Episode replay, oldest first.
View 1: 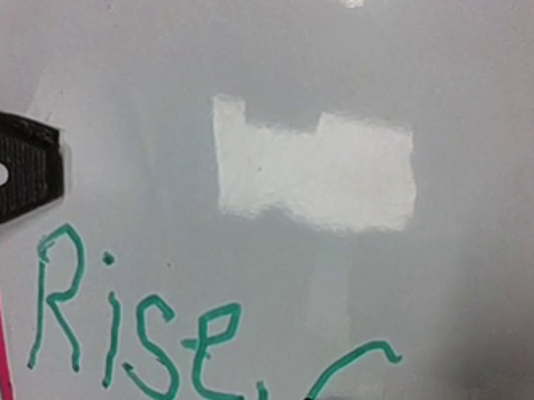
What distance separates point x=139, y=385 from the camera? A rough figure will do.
6 inches.
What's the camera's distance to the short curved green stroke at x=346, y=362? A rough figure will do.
5 inches.
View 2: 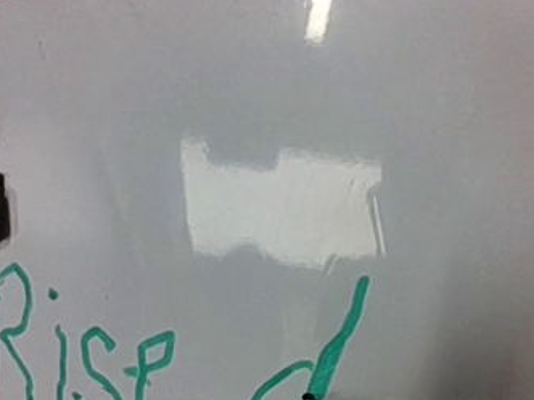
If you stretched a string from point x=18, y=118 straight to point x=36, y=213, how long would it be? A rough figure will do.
1 inch.
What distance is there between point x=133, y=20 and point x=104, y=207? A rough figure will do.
2 inches.
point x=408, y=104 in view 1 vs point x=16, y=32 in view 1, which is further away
Point x=16, y=32 in view 1.
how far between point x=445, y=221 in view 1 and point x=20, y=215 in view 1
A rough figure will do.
5 inches.
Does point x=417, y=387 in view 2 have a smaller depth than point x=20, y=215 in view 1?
Yes.
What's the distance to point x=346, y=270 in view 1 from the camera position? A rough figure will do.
5 inches.
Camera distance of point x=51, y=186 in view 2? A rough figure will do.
6 inches.
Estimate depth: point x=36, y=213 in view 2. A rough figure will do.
6 inches.
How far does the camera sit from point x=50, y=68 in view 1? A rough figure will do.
6 inches.
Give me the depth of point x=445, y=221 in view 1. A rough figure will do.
5 inches.
